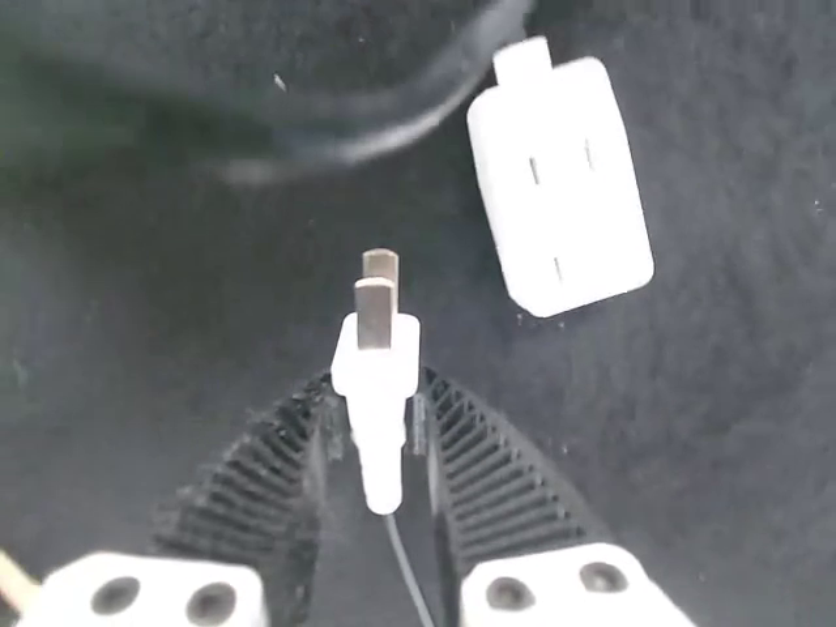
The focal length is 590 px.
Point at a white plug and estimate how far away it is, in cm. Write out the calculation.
Position in the image: (555, 175)
Endpoints: (521, 41), (590, 301)
Span in pixels = √((590 - 521)² + (301 - 41)²) = 269 px
Actual span ≈ 5.5 cm
Distance = focal length · actual span / span in pixels = 590 · 5.5 / 269 = 12.1 cm
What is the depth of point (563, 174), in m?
0.118
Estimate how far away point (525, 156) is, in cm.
11.8
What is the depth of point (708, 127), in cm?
14.2
